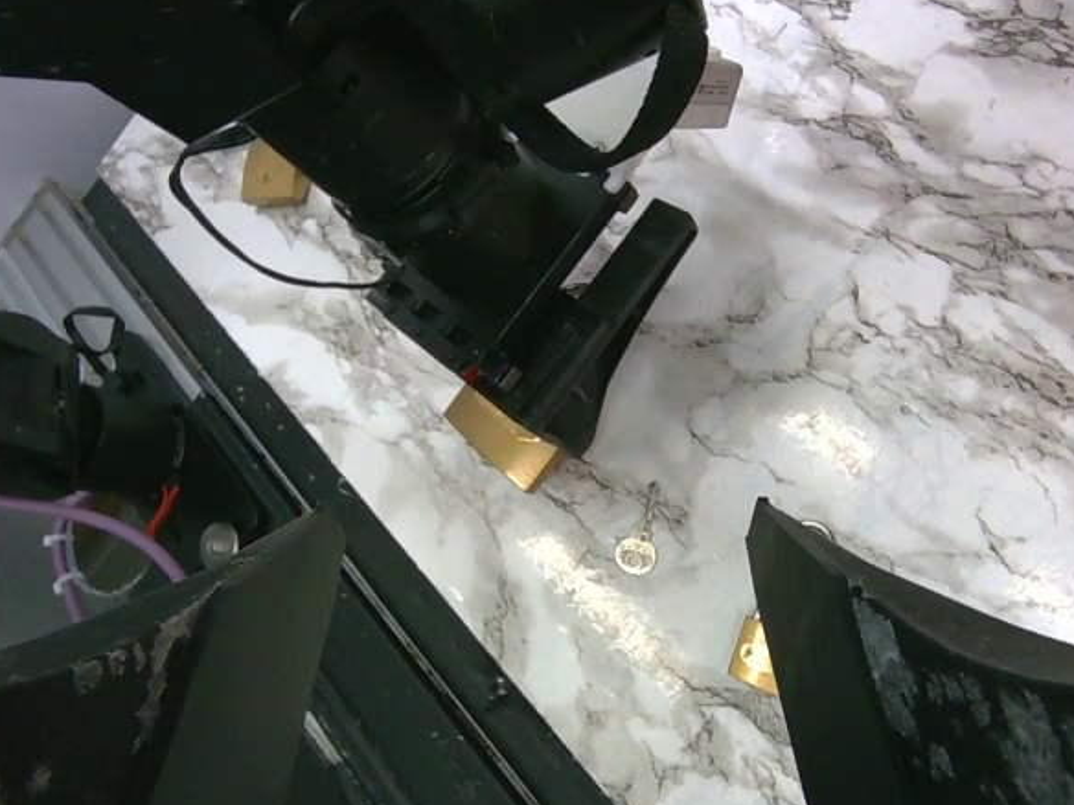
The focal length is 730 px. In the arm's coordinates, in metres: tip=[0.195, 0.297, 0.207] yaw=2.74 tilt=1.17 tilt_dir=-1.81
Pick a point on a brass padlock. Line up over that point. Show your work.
Brass padlock: at (753, 669)
Where the gripper would land: (719, 583)
Gap right in the image ≈ 0.013 m
Gap up in the image ≈ -0.037 m
Image right, in the arm's axes = (cos(yaw), sin(yaw)) = (cos(2.74), sin(2.74)) = (-0.920, 0.391)
Image up, in the arm's axes = (-sin(yaw), cos(yaw)) = (-0.391, -0.920)
Move = gap right * image right + gap up * image up = 0.013 * (-0.920, 0.391) + (-0.037) * (-0.391, -0.920) = (0.003, 0.039) m
Target = tip + move = (0.195, 0.297) + (0.003, 0.039) = (0.198, 0.336) m
Distance to move = sqrt(0.003^2 + 0.039^2) = 0.039 m
Lined up to begin with (within 0.02 m)? 0.039 >= 0.02, so no
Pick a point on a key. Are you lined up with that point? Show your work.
Key: at (633, 552)
Where the gripper would land: (719, 583)
Gap right in the image ≈ -0.039 m
Gap up in the image ≈ 0.016 m
Image right, in the arm's axes = (cos(yaw), sin(yaw)) = (cos(2.74), sin(2.74)) = (-0.920, 0.391)
Image up, in the arm's axes = (-sin(yaw), cos(yaw)) = (-0.391, -0.920)
Move = gap right * image right + gap up * image up = -0.039 * (-0.920, 0.391) + 0.016 * (-0.391, -0.920) = (0.030, -0.030) m
Target = tip + move = (0.195, 0.297) + (0.030, -0.030) = (0.225, 0.267) m
Distance to move = sqrt(0.030^2 + (-0.030)^2) = 0.042 m
Lined up (within 0.02 m)? 0.042 >= 0.02, so no
